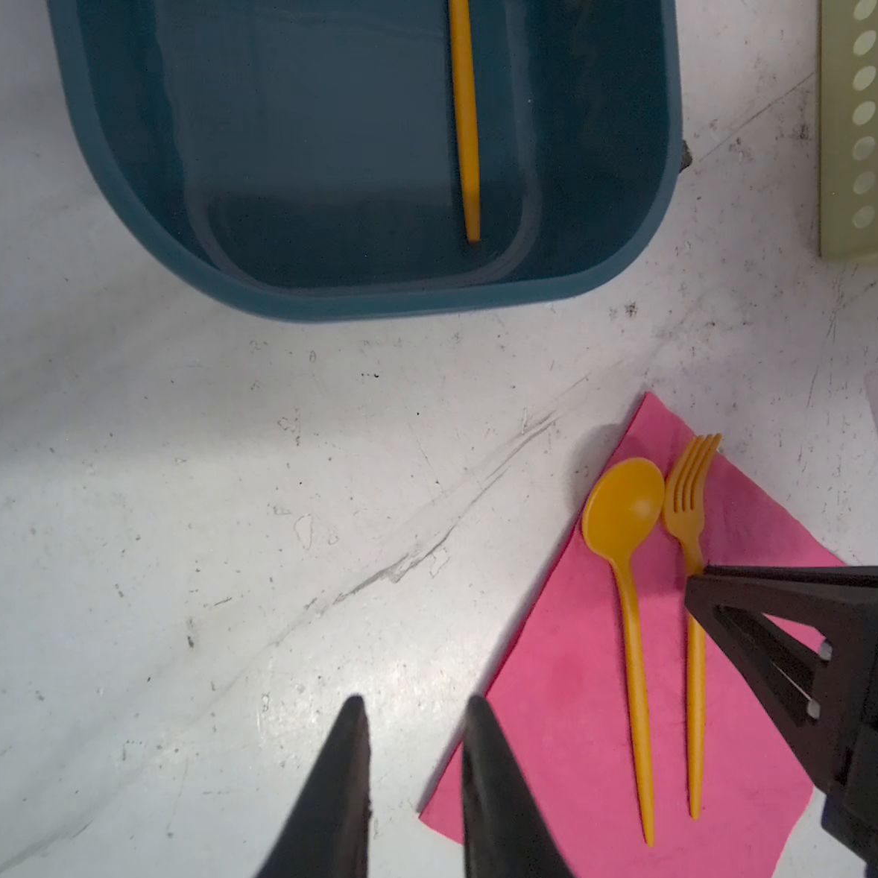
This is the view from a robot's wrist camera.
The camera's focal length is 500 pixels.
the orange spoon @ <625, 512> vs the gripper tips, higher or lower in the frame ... Higher
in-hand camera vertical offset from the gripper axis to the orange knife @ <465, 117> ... Up by 10.5 cm
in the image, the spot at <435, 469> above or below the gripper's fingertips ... Above
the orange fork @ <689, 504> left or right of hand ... Right
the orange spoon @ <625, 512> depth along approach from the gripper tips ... 12.0 cm
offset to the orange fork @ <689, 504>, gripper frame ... Right by 12.8 cm, down by 4.3 cm, forward by 13.5 cm
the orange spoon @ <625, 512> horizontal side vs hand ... Right
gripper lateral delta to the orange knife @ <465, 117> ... Right by 2.0 cm
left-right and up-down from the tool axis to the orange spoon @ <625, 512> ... Right by 9.1 cm, down by 3.6 cm
